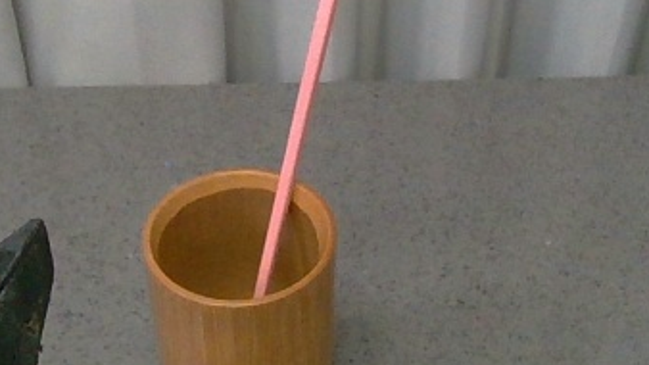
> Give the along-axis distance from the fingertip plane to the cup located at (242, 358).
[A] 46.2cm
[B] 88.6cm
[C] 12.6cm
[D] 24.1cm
C
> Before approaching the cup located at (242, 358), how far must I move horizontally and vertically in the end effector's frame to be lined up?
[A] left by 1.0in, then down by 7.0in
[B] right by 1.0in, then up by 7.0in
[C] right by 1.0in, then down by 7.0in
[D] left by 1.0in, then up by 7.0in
A
